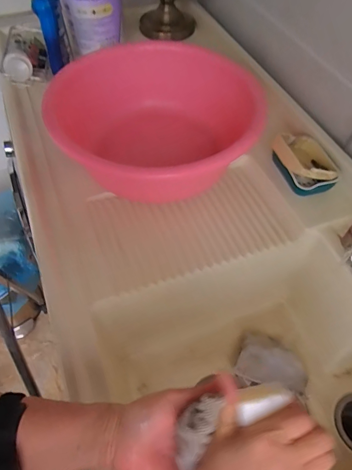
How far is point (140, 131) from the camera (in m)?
0.606
